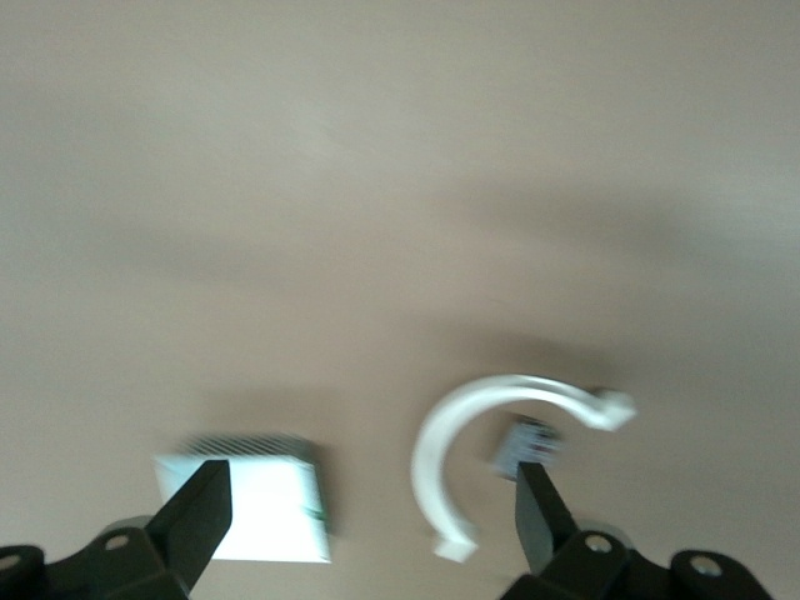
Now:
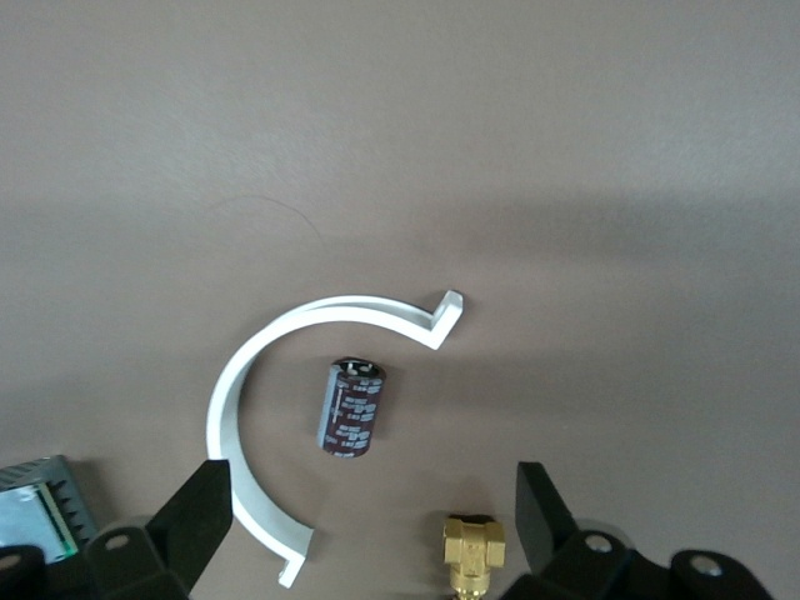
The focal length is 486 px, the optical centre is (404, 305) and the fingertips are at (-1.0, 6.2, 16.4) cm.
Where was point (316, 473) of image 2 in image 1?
[484, 488]
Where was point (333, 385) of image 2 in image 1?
[511, 434]
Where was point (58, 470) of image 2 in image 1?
[306, 451]
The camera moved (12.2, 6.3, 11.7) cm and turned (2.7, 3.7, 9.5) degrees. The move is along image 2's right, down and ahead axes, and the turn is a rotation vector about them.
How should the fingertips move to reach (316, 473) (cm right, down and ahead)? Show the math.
Same point in image 1: (484, 488)
Lens distortion: small
Corrected for the turn = (484, 488) rotated by (-2.7, -3.7, -9.5) degrees = (484, 499)
Disparity in x = 484 - 316 = 168 px
Pixels from centre = 484 - 404 = 80 px
Depth = (focal length × move right - pixels from centre × move ahead) / disparity = (486 × 12.2 - 80 × 11.7) / 168 = (5929.2 - 936) / 168 = 4993.2 / 168 = 29.7 cm
Right of the camera = (x - centre x) × depth / focal length = (316 - 404) × 29.7 / 486 = -5.4 cm
Down from the camera = (y - centre y) × depth / focal length = (473 - 305) × 29.7 / 486 = 10.3 cm
From the fingertips = (right, down, depth) - fingertips = (-5.4, 10.3, 29.7) - (-1.0, 6.2, 16.4) = (-4.4, 4.1, 13.3) cm
If I closed now, would that point be between the fingertips? no
